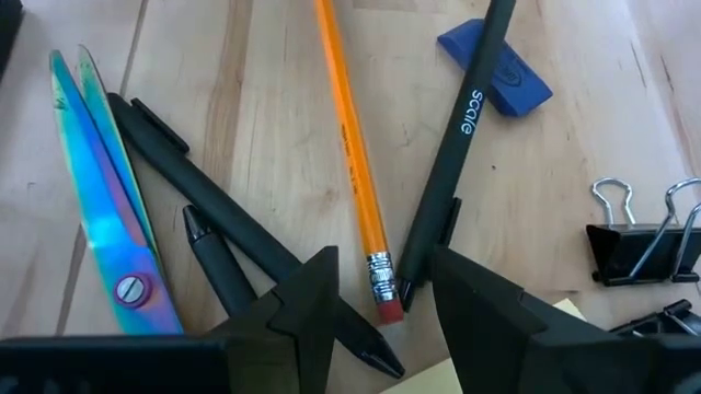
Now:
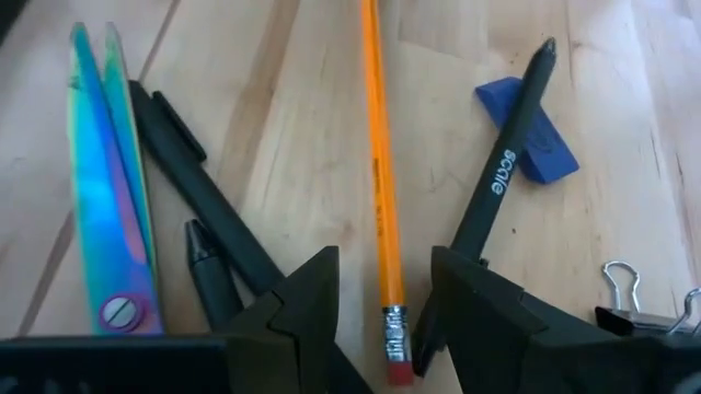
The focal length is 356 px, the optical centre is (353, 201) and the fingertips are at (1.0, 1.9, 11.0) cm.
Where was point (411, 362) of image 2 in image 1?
[399, 301]
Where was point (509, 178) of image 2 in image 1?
[478, 117]
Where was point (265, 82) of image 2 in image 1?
[233, 75]
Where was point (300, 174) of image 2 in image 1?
[277, 151]
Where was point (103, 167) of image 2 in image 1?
[96, 171]
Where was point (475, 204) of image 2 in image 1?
[445, 147]
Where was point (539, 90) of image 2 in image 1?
[502, 26]
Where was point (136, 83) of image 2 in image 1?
[114, 95]
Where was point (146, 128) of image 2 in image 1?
[129, 132]
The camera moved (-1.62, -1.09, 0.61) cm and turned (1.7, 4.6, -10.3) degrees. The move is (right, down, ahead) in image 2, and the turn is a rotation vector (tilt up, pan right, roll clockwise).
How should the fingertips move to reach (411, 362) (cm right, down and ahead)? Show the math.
In image 1: (399, 301)
Lens distortion: small
Without the rotation = (399, 301) rotated by (-1.7, -4.6, 10.3) degrees = (351, 316)
Disparity in x = 351 − 411 = -60 px
Pixels from centre = 351 − 353 = -2 px
Depth = (focal length × move right − pixels from centre × move ahead) / disparity = (356 × (-1.62) − (-2) × 0.61) / (-60) = (-576.72 − (-1.22)) / (-60) = -575.5 / (-60) = 9.6 cm
Right of the camera = (x − centre x) × depth / focal length = (411 − 353) × 9.6 / 356 = 1.6 cm
Down from the camera = (y − centre y) × depth / focal length = (362 − 201) × 9.6 / 356 = 4.3 cm
Offset = (right, down, depth) − fingertips = (1.6, 4.3, 9.6) − (1.0, 1.9, 11.0) = (0.6, 2.4, -1.4) cm
Is that point where the fingertips would close? no
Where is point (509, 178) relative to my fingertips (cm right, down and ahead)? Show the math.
In image 1: (478, 117)
Lens distortion: small
Without the rotation = (478, 117) rotated by (-1.7, -4.6, 10.3) degrees = (458, 150)
Disparity in x = 458 − 509 = -51 px
Pixels from centre = 458 − 353 = 105 px
Depth = (focal length × move right − pixels from centre × move ahead) / disparity = (356 × (-1.62) − 105 × 0.61) / (-51) = (-576.72 − 64.05) / (-51) = -640.77 / (-51) = 12.6 cm
Right of the camera = (x − centre x) × depth / focal length = (509 − 353) × 12.6 / 356 = 5.5 cm
Down from the camera = (y − centre y) × depth / focal length = (178 − 201) × 12.6 / 356 = -0.8 cm
Offset = (right, down, depth) − fingertips = (5.5, -0.8, 12.6) − (1.0, 1.9, 11.0) = (4.5, -2.7, 1.6) cm
Is that point where the fingertips would close? no
